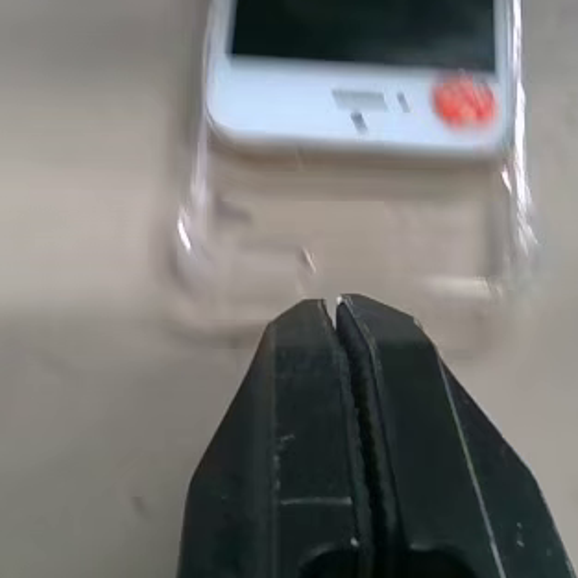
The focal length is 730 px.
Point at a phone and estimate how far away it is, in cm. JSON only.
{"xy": [362, 12], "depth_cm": 13.7}
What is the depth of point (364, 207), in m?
0.124
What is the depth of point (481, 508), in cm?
6.0
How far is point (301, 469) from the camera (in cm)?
6.3
